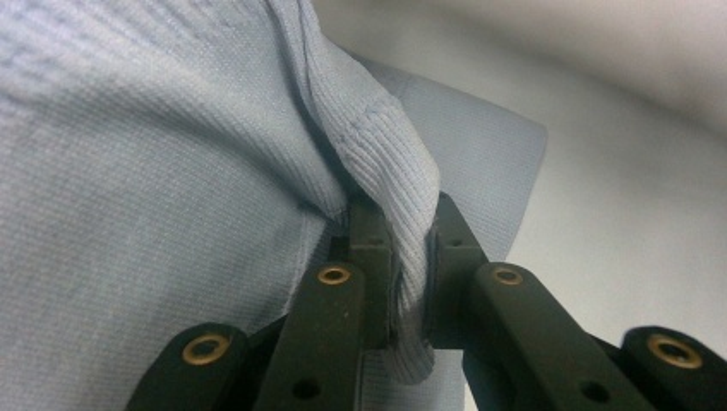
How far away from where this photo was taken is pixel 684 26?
177 mm

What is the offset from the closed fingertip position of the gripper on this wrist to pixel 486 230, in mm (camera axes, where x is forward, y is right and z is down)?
(21, 35, 1)

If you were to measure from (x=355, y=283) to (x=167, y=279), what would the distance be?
0.170 feet

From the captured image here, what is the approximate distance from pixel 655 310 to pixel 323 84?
141 millimetres

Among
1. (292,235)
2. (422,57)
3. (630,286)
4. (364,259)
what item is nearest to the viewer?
(364,259)

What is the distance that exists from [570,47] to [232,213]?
0.537 ft

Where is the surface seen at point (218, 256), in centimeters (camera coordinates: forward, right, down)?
(9.7, -3.8, 1.3)

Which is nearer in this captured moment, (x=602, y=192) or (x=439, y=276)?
(x=439, y=276)

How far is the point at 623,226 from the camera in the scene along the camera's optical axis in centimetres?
14.3

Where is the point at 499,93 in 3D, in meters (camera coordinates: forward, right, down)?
(0.157, 0.058, -0.048)

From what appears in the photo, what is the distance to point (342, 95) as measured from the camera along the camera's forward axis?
0.10 metres

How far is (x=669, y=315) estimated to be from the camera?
5.27 inches

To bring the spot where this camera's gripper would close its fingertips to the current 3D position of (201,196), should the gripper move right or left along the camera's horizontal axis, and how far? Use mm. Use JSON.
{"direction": "left", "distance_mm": 51}

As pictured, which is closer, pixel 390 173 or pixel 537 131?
pixel 390 173

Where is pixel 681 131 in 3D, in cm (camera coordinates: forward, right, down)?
(15.9, 13.7, -3.2)

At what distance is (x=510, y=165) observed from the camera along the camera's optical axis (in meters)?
0.14

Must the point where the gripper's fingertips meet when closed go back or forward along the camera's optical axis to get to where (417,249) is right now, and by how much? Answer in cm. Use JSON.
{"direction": "back", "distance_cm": 2.6}

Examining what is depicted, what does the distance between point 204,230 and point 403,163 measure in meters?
0.05

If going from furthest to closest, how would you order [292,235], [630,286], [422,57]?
[422,57] > [630,286] > [292,235]

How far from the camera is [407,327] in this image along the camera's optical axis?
0.09 meters

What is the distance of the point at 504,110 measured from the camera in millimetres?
150

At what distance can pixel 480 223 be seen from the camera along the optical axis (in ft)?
0.44

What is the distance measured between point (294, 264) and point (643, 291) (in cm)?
12.7

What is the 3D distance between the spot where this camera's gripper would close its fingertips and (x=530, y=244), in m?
0.06

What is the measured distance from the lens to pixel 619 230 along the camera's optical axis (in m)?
0.14

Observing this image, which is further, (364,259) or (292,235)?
(292,235)
